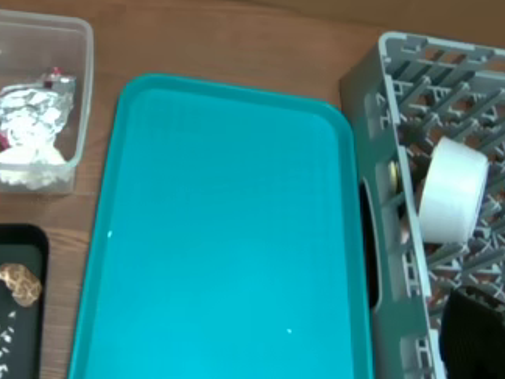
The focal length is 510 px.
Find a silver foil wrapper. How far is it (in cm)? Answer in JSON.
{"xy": [25, 114], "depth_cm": 53.5}
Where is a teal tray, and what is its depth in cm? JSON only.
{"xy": [223, 318], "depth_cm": 52.6}
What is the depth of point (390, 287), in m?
0.53
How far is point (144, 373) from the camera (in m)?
0.49
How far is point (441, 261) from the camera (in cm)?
54.5
